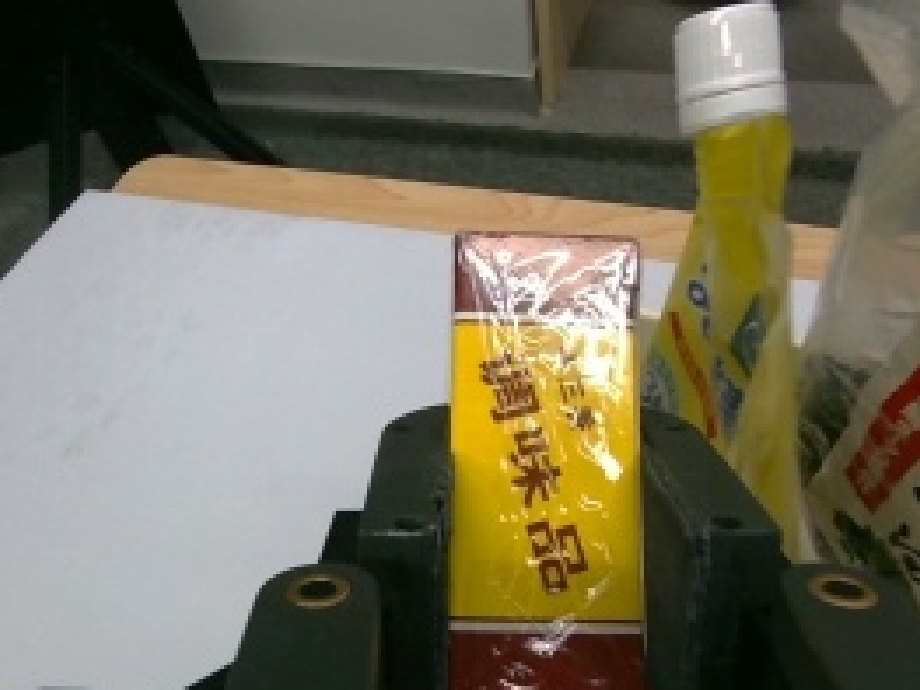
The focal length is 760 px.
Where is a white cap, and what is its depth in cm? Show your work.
Pixel: (729, 43)
Edge pixels: (677, 73), (781, 60)
Size in the image = √((781 - 677)² + (73 - 60)²) = 105 px
Real size ≈ 2.0 cm
Distance from the camera = focal length · real size / size in the image = 760 · 2.0 / 105 = 14.5 cm
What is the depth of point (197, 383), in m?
0.395
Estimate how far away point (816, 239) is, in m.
0.417
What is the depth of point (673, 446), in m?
0.094
